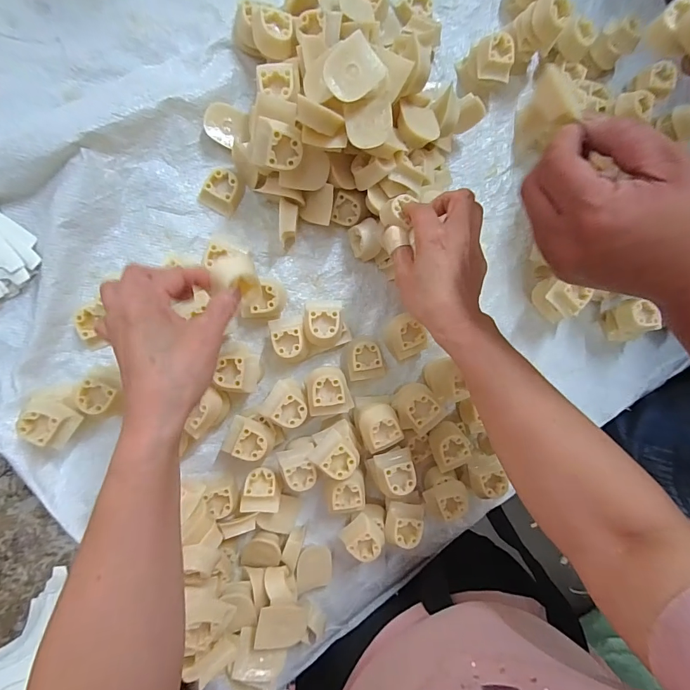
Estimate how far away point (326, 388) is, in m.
0.36
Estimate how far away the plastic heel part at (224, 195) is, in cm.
39.3
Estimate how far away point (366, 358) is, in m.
0.40
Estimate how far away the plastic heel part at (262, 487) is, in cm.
39.4
